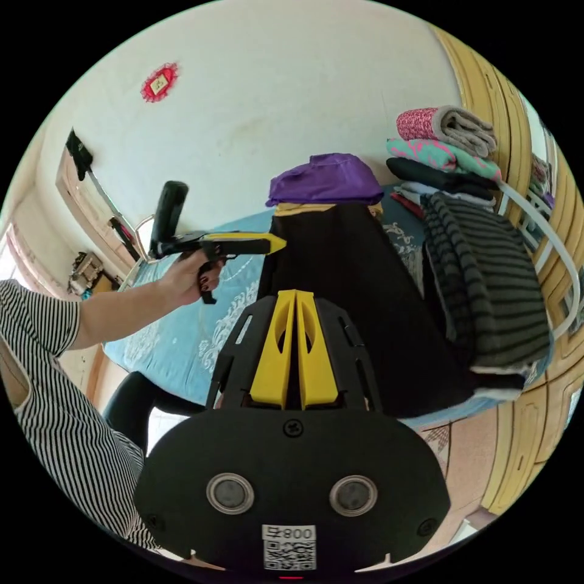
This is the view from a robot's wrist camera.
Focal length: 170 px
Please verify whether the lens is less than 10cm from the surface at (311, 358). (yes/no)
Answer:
Yes
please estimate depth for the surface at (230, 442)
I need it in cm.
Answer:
3.9cm
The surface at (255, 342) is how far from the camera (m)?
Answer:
0.080m
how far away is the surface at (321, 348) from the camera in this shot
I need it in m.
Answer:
0.078m
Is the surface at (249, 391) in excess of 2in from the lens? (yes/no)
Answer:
Yes
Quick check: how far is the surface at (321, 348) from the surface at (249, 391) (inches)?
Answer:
1.5in
